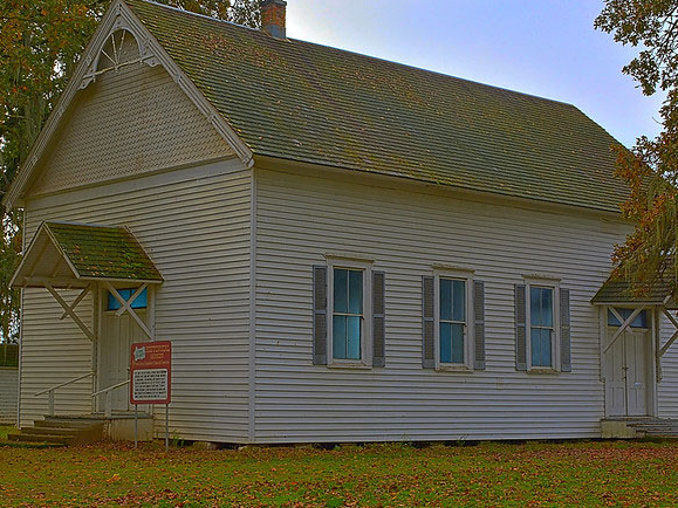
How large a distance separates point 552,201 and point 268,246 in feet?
24.4

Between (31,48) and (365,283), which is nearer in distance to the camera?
(365,283)

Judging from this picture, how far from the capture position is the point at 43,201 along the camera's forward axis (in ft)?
87.5

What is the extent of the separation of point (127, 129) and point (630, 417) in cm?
1263

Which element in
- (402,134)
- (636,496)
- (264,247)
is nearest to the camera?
(636,496)

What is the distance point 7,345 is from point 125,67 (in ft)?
46.7

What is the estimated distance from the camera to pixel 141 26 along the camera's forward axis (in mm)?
23476

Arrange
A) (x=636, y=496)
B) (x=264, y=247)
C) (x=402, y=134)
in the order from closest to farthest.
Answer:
(x=636, y=496) < (x=264, y=247) < (x=402, y=134)

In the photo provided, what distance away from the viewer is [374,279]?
2285 centimetres

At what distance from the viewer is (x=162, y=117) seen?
23340 millimetres

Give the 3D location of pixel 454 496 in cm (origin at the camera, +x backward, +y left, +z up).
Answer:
(-1454, -136, -286)

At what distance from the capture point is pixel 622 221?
27994 mm

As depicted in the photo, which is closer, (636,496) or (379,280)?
(636,496)

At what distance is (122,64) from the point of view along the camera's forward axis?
953 inches

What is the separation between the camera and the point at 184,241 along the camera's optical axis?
22517mm

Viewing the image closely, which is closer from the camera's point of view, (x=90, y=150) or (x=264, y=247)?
(x=264, y=247)

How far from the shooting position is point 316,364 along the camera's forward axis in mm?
21763

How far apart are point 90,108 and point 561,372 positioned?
1131 centimetres

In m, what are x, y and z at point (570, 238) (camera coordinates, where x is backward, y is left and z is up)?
(-26.85, -5.03, 0.34)

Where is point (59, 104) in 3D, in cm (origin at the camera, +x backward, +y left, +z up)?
(-2536, 576, 308)

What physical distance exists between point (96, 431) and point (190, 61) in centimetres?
701

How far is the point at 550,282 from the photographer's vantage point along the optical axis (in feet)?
86.2

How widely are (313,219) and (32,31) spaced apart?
9.27m
